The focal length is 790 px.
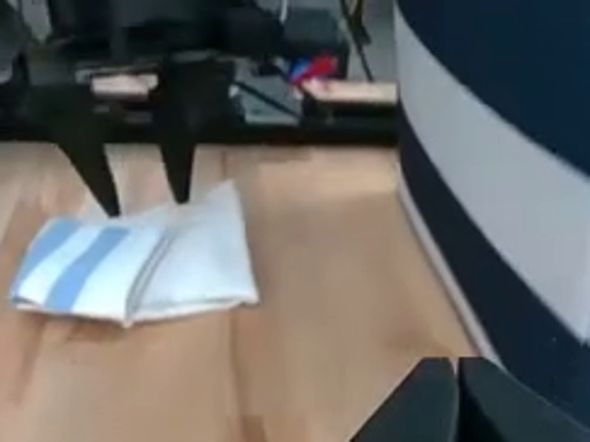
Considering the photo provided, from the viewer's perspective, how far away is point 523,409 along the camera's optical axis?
0.084 m

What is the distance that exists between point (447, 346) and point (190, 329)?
14.2 centimetres

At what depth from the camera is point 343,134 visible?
0.686 meters

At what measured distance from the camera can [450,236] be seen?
0.443 m

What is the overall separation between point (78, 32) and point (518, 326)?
0.250 m

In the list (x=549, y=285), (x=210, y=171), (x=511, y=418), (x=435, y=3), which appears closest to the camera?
(x=511, y=418)

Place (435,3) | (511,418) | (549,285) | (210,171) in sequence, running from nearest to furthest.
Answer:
(511,418)
(549,285)
(435,3)
(210,171)

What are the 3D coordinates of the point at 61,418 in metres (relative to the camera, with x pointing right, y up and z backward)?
(-0.105, -0.091, -0.375)

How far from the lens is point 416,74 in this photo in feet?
1.527

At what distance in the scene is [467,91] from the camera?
0.365 meters

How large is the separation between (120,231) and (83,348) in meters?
0.086

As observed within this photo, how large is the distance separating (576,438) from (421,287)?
1.377 feet

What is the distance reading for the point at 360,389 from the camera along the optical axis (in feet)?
1.312

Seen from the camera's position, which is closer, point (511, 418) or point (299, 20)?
point (511, 418)

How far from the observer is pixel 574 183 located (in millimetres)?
273

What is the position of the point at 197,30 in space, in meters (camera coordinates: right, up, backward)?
(-0.048, 0.097, -0.424)

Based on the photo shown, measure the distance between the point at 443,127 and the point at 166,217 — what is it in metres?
0.183

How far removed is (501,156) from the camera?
335 mm

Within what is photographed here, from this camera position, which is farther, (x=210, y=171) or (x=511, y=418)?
(x=210, y=171)

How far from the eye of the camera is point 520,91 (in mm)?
302

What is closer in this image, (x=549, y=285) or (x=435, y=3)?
(x=549, y=285)

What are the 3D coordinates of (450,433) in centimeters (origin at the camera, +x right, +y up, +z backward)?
(1.6, -2.2, -7.9)

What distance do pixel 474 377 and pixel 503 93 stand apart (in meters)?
0.244
